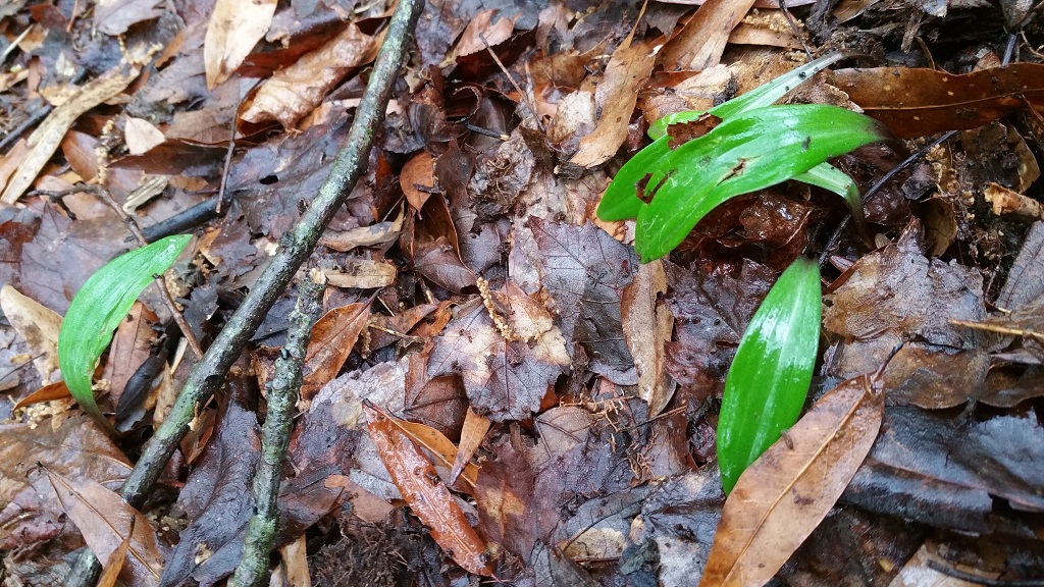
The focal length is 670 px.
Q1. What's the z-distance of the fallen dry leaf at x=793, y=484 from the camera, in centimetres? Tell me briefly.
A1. Somewhere near 21.4 centimeters.

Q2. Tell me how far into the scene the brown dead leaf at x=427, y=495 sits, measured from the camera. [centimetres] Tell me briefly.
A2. Looks like 26.6 centimeters.

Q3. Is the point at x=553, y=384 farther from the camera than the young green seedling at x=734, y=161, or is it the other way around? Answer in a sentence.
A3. That would be the point at x=553, y=384.

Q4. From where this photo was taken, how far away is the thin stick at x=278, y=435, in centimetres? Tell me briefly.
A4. Around 26.6 centimeters.

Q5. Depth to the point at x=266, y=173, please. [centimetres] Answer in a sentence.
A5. It's 38.8 centimeters away.

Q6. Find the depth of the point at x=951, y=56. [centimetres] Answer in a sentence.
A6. Its depth is about 28.1 centimeters.

